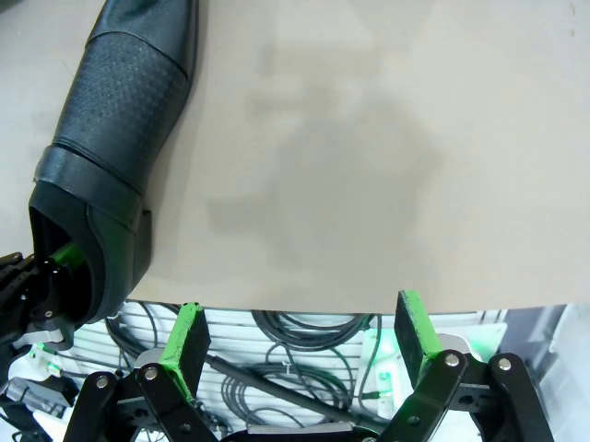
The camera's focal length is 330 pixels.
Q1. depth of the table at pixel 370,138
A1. Depth: 8.7 inches.

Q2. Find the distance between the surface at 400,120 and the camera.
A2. I'd estimate 8.4 inches.

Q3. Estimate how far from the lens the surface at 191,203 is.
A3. It's about 9.9 inches away.

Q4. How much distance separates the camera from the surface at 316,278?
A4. Depth: 10.8 inches.

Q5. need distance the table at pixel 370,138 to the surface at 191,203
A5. I'd say 5.6 inches.

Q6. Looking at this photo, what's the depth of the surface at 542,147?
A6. It's 8.2 inches away.

